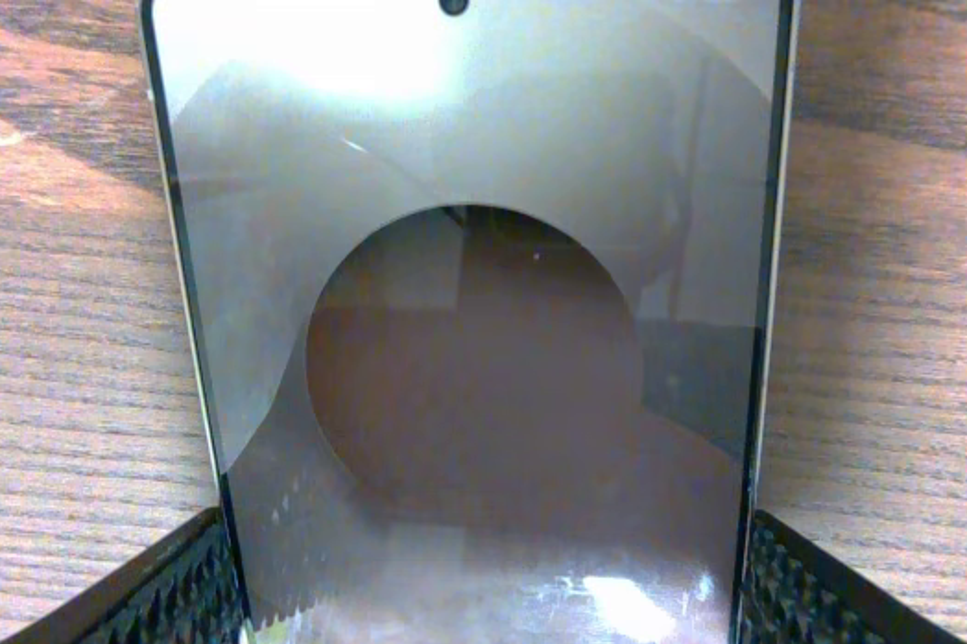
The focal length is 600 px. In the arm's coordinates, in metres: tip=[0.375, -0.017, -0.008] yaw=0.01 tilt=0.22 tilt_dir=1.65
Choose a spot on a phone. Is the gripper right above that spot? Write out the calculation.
Phone: at (493, 369)
Spot straight below the gripper: (491, 545)
Error right in the image ~ -0.001 m
Error up in the image ~ 0.029 m
Image right, in the arm's axes = (cos(yaw), sin(yaw)) = (cos(0.01), sin(0.01)) = (1.000, 0.010)
Image up, in the arm's axes = (-sin(yaw), cos(yaw)) = (-0.010, 1.000)
Move = error right * image right + error up * image up = -0.001 * (1.000, 0.010) + 0.029 * (-0.010, 1.000) = (-0.001, 0.029) m
New position = tip + move = (0.375, -0.017) + (-0.001, 0.029) = (0.374, 0.012) m
Distance to move = sqrt((-0.001)**2 + 0.029**2) = 0.029 m
Lined up (within 0.02 m)? 0.029 >= 0.02, so no
